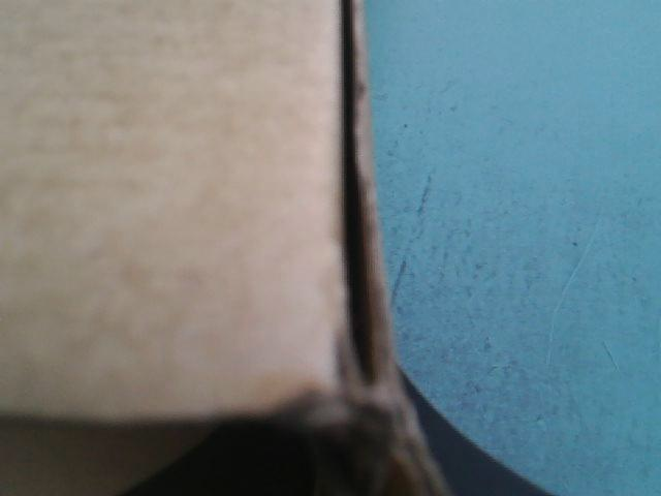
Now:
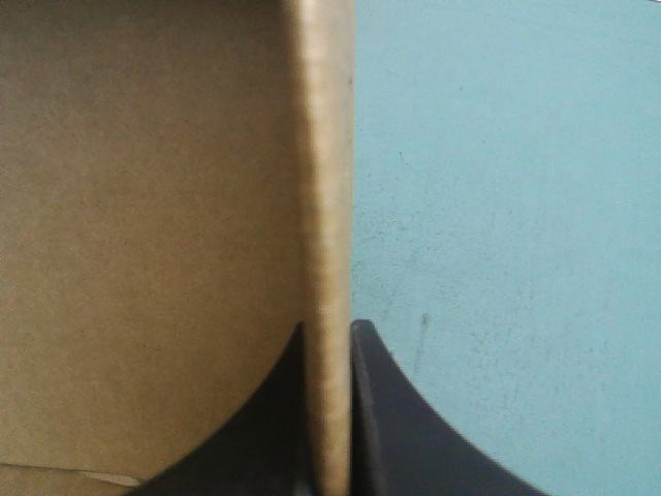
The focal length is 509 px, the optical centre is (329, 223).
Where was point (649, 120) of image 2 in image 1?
out of view
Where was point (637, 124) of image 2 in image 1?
out of view
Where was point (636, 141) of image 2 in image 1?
out of view
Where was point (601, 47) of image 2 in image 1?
out of view
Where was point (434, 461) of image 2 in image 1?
on the gripper
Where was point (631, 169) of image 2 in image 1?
out of view
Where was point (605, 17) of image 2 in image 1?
out of view
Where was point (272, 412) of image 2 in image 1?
on the gripper
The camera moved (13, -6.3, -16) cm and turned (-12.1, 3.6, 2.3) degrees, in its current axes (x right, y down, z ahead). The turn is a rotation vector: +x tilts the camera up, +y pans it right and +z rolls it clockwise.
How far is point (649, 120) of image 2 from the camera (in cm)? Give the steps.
In image 1: out of view, so can't triangulate
Depth ≈ 46.1 cm
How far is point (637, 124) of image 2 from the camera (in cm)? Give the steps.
In image 1: out of view, so can't triangulate
Depth ≈ 46.0 cm
